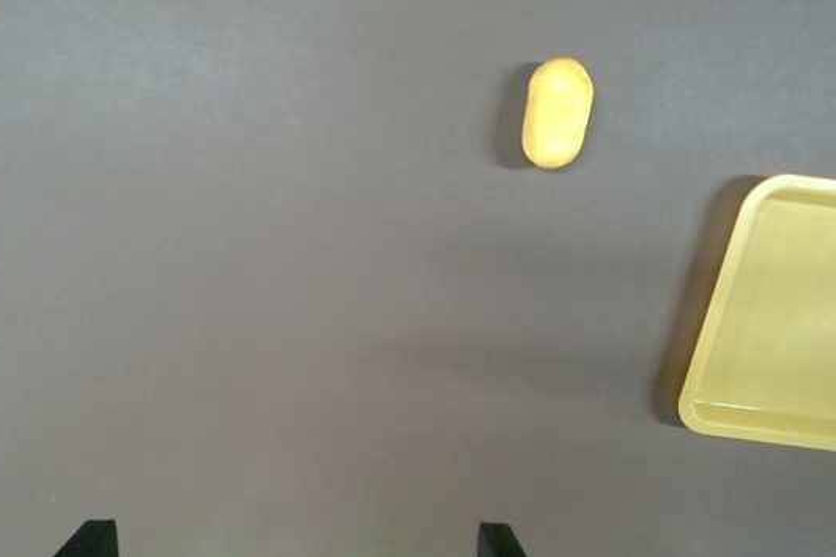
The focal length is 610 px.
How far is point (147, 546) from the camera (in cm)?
71.4
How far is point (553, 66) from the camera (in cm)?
50.5
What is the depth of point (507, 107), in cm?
55.7
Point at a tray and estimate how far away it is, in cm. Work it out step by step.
Position in the image: (761, 381)
Opposite edges: (757, 184), (757, 439)
Size in pixels = 439 - 184 = 255 px
Physical size: about 25.6 cm
Depth = focal length * physical size / size in pixels = 610 * 25.6 / 255 = 61.2 cm
